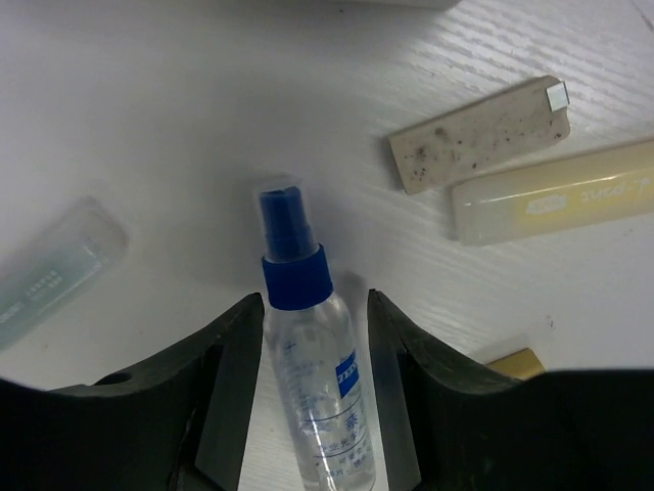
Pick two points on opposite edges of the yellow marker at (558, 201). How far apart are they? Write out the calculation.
Physical size ~ 2.3 cm
Edges: (550, 163), (564, 228)
Size in pixels = sqrt((564 - 550)**2 + (228 - 163)**2) = 66 px
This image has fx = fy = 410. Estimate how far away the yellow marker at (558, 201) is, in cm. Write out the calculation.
Distance = focal length * physical size / size in pixels = 410 * 2.3 / 66 = 14.3 cm
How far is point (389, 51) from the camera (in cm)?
13.0
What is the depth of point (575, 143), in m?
0.14
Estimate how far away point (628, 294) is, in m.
0.16
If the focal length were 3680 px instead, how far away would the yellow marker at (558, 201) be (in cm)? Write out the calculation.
Distance = focal length * physical size / size in pixels = 3680 * 2.3 / 66 = 128.2 cm
